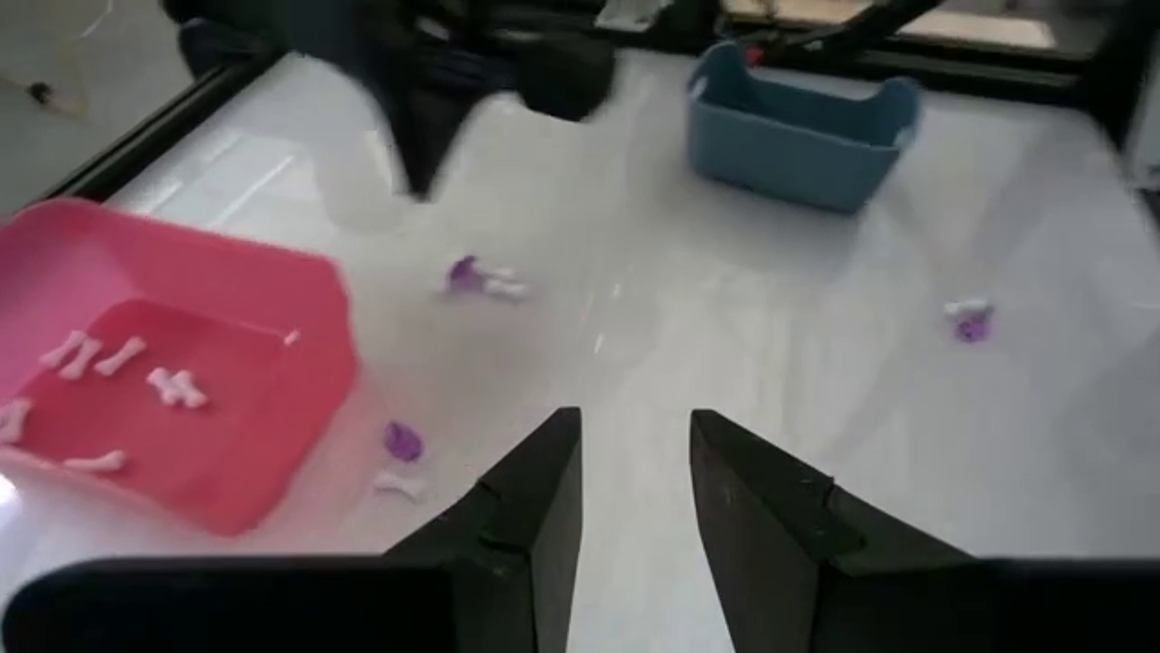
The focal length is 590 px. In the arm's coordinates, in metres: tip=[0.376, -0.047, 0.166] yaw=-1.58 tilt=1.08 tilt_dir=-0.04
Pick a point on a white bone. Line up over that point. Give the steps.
White bone: pixel (135, 345)
Going straight down, the gripper lands: below the picture
Error right in the picture ~ -0.251 m
Error up in the picture ~ 0.150 m
Picture right, in the arm's axes = (cos(yaw), sin(yaw)) = (cos(-1.58), sin(-1.58)) = (-0.009, -1.000)
Picture up, in the arm's axes = (-sin(yaw), cos(yaw)) = (1.000, -0.009)
Move = error right * picture right + error up * picture up = -0.251 * (-0.009, -1.000) + 0.150 * (1.000, -0.009) = (0.152, 0.250) m
Goal = tip + move = (0.376, -0.047) + (0.152, 0.250) = (0.528, 0.203) m
Distance to move = sqrt(0.152**2 + 0.250**2) = 0.293 m
Lined up already (within 0.02 m)? 0.293 >= 0.02, so no
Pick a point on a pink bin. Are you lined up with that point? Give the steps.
Pink bin: pixel (236, 307)
Going straight down, the gripper lands: below the picture
Error right in the picture ~ -0.199 m
Error up in the picture ~ 0.170 m
Picture right, in the arm's axes = (cos(yaw), sin(yaw)) = (cos(-1.58), sin(-1.58)) = (-0.009, -1.000)
Picture up, in the arm's axes = (-sin(yaw), cos(yaw)) = (1.000, -0.009)
Move = error right * picture right + error up * picture up = -0.199 * (-0.009, -1.000) + 0.170 * (1.000, -0.009) = (0.172, 0.197) m
Goal = tip + move = (0.376, -0.047) + (0.172, 0.197) = (0.548, 0.150) m
Distance to move = sqrt(0.172**2 + 0.197**2) = 0.262 m
Lined up (within 0.02 m)? 0.262 >= 0.02, so no
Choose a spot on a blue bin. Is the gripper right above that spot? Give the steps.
Blue bin: pixel (800, 144)
Going straight down, the gripper lands: below the picture
Error right in the picture ~ 0.133 m
Error up in the picture ~ 0.281 m
Picture right, in the arm's axes = (cos(yaw), sin(yaw)) = (cos(-1.58), sin(-1.58)) = (-0.009, -1.000)
Picture up, in the arm's axes = (-sin(yaw), cos(yaw)) = (1.000, -0.009)
Move = error right * picture right + error up * picture up = 0.133 * (-0.009, -1.000) + 0.281 * (1.000, -0.009) = (0.280, -0.136) m
Goal = tip + move = (0.376, -0.047) + (0.280, -0.136) = (0.656, -0.183) m
Distance to move = sqrt(0.280**2 + (-0.136)**2) = 0.311 m
Lined up (within 0.02 m)? 0.311 >= 0.02, so no
